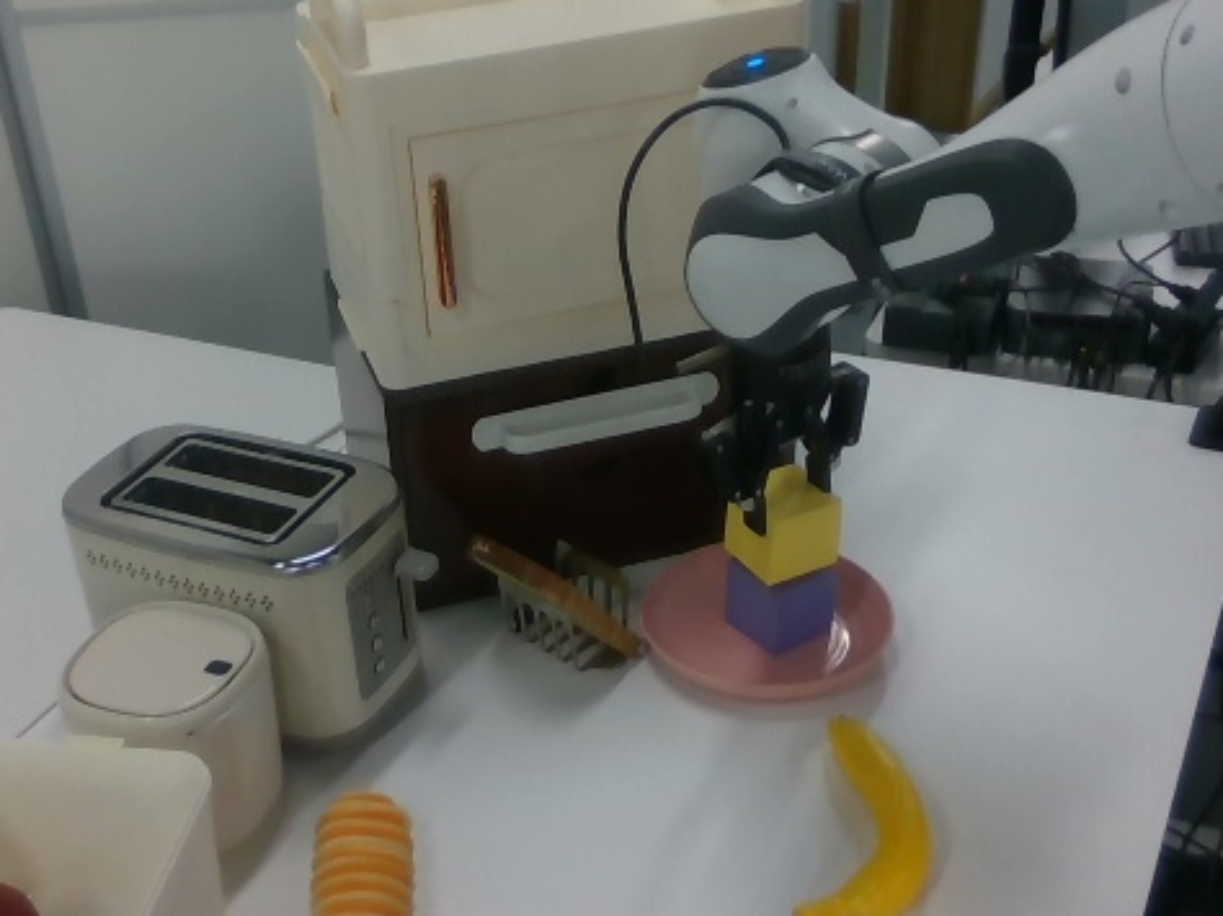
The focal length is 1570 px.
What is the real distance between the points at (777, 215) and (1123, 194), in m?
0.191
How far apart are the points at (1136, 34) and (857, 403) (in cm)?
44.6
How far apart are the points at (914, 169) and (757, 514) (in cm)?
40.7
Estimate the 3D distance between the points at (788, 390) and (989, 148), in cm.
33.7
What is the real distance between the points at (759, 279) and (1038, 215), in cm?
17.2
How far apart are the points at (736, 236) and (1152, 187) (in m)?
0.231
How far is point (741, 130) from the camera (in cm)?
98.2
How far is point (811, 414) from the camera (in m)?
1.134
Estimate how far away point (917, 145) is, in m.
0.940
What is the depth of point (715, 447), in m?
1.118
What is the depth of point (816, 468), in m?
1.190
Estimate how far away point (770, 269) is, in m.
0.892
